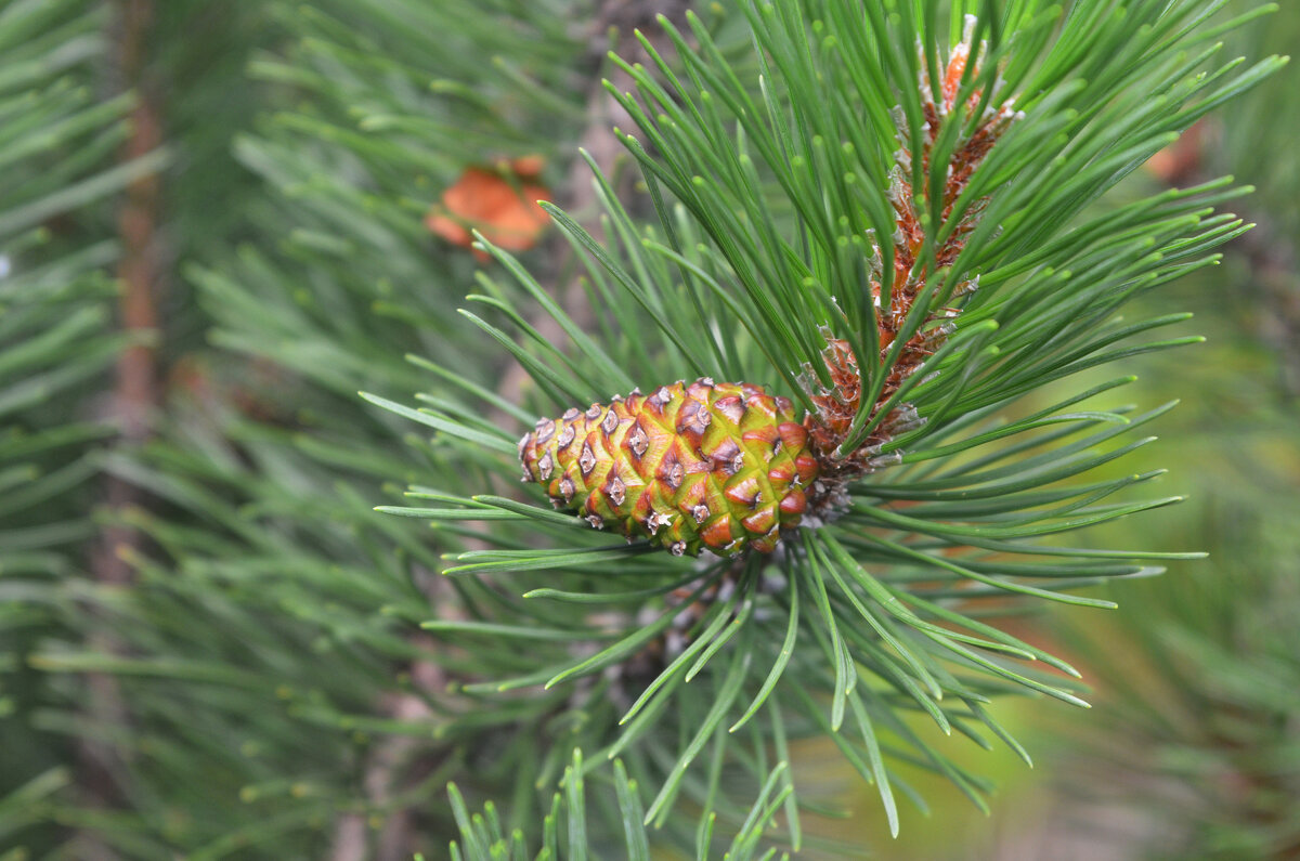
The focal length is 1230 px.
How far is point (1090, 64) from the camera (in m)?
0.140
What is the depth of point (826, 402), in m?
0.167
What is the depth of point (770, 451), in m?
0.160
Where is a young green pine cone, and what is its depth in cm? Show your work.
Position in the image: (680, 466)
Edges: (519, 458), (815, 473)
Apparent size = √((815 - 519)² + (473 - 458)²) = 296 px
Physical size ≈ 3.8 cm
Depth = focal length · physical size / apparent size = 1230 · 3.8 / 296 = 15.8 cm
